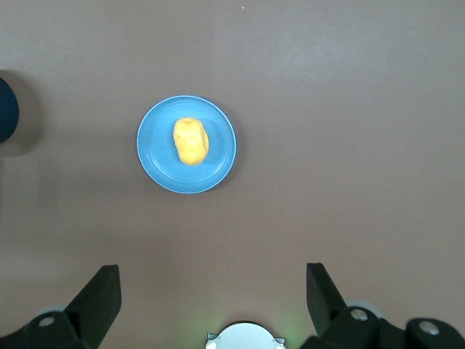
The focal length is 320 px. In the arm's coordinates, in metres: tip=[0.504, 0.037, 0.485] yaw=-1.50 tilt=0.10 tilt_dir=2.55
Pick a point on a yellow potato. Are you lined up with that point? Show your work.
Yellow potato: pixel (191, 139)
Spot straight below the gripper: (242, 135)
Offset right in the image ≈ -0.092 m
Offset up in the image ≈ 0.001 m
Image right, in the arm's axes = (cos(yaw), sin(yaw)) = (cos(-1.50), sin(-1.50)) = (0.071, -0.997)
Image up, in the arm's axes = (-sin(yaw), cos(yaw)) = (0.997, 0.071)
Move = offset right * image right + offset up * image up = -0.092 * (0.071, -0.997) + 0.001 * (0.997, 0.071) = (-0.006, 0.092) m
Goal = tip + move = (0.504, 0.037) + (-0.006, 0.092) = (0.498, 0.129) m
Length of the move = sqrt((-0.006)^2 + 0.092^2) = 0.092 m
Lined up (within 0.02 m)? 0.092 >= 0.02, so no
